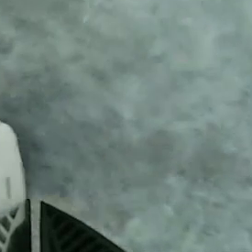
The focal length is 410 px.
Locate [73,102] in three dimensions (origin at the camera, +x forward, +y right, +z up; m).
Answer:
(0.125, -0.016, 0.007)

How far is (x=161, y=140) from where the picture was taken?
0.13 metres

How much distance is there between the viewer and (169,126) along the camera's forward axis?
0.416 feet

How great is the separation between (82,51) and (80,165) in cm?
3.5

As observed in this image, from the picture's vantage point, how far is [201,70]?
124mm

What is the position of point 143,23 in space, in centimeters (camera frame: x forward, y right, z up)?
(12.1, 0.5, 2.9)

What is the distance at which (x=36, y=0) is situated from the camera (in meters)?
0.12

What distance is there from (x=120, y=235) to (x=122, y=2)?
0.07 m

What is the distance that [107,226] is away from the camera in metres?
0.13

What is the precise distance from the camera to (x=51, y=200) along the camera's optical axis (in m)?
0.13

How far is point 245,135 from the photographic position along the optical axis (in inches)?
5.04

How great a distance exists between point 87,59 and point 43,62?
13mm

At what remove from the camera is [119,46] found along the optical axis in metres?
0.12

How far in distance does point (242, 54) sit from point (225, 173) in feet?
0.12

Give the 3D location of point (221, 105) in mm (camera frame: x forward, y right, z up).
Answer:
(126, 28, 6)

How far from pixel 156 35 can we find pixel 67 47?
2.6cm

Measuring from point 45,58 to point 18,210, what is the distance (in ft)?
0.15

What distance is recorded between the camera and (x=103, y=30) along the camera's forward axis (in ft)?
0.40
